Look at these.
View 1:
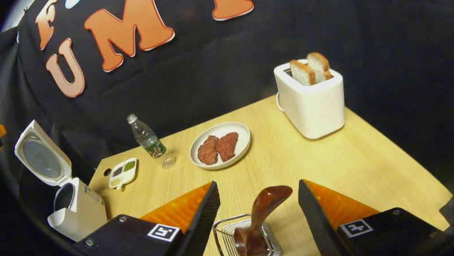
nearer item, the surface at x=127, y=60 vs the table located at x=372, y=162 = table located at x=372, y=162
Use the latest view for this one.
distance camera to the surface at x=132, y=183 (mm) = 576
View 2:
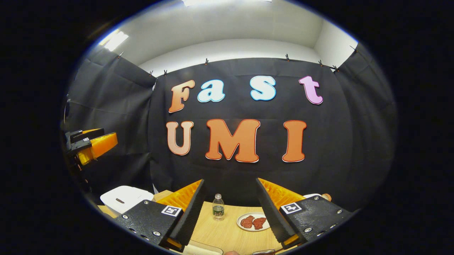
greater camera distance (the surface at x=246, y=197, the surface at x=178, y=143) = surface at x=178, y=143
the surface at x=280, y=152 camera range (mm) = 645
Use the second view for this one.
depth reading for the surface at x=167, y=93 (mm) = 925
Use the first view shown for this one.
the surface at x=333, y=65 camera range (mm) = 659
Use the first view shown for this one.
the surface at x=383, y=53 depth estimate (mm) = 454
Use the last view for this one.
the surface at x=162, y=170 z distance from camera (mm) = 857
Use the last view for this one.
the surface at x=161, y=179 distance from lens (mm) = 849
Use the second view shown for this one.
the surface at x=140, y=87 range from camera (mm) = 814
